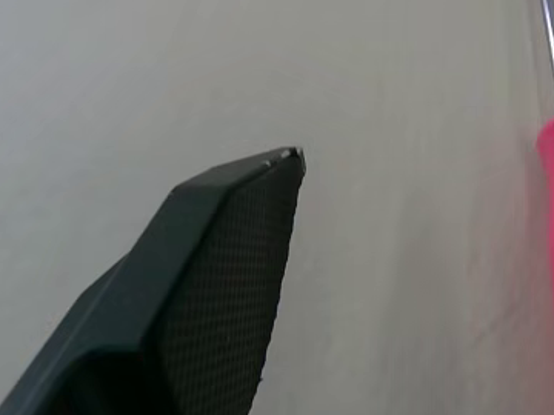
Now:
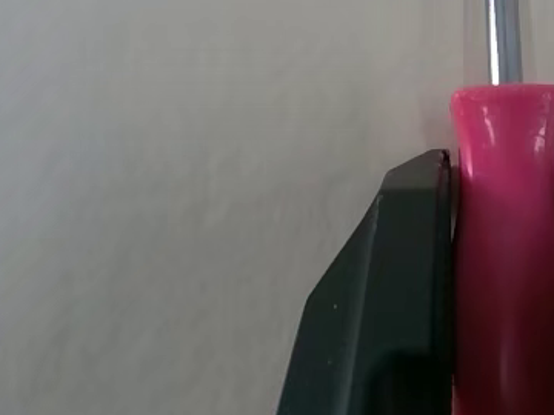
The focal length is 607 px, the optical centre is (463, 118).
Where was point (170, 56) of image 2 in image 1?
[352, 80]
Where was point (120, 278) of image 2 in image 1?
[316, 217]
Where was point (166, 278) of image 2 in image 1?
[346, 220]
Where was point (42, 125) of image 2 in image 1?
[268, 116]
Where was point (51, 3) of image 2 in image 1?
[276, 41]
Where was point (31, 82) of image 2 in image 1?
[262, 89]
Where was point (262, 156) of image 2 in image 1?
[411, 148]
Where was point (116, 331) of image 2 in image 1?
[311, 250]
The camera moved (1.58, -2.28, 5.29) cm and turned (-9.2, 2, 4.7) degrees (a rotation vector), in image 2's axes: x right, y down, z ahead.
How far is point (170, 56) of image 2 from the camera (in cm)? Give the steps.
Same point in image 1: (352, 80)
Lens distortion: small
Corrected for the turn = (352, 80) rotated by (9.2, -2, -4.7) degrees = (320, -10)
Disparity in x = 320 - 170 = 150 px
Pixels from centre = 320 - 463 = -143 px
Depth = (focal length * move right - pixels from centre * move ahead) / disparity = (607 * 1.58 - (-143) * 5.29) / 150 = (959.06 - (-756.47)) / 150 = 1715.53 / 150 = 11.4 cm
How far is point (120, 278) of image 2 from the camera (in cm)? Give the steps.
Same point in image 1: (316, 217)
Lens distortion: small
Corrected for the turn = (316, 217) rotated by (9.2, -2, -4.7) degrees = (300, 132)
Disparity in x = 300 - 120 = 180 px
Pixels from centre = 300 - 463 = -163 px
Depth = (focal length * move right - pixels from centre * move ahead) / disparity = (607 * 1.58 - (-163) * 5.29) / 180 = (959.06 - (-862.27)) / 180 = 1821.33 / 180 = 10.1 cm
